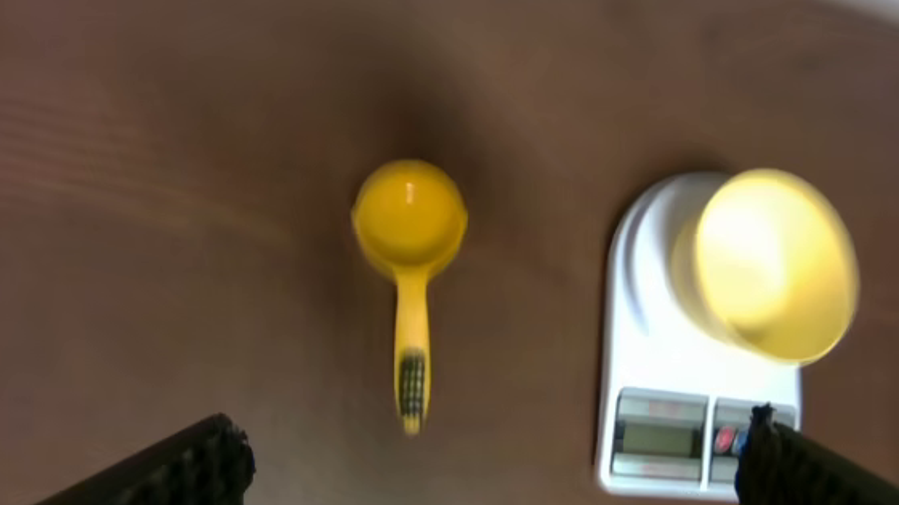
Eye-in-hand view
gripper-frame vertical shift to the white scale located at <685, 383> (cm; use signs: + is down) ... 15.5
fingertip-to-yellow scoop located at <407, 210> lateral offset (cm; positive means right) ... -5.9
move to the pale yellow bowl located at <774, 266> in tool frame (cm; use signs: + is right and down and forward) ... (19.4, 8.8, 25.6)
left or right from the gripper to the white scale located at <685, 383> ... right
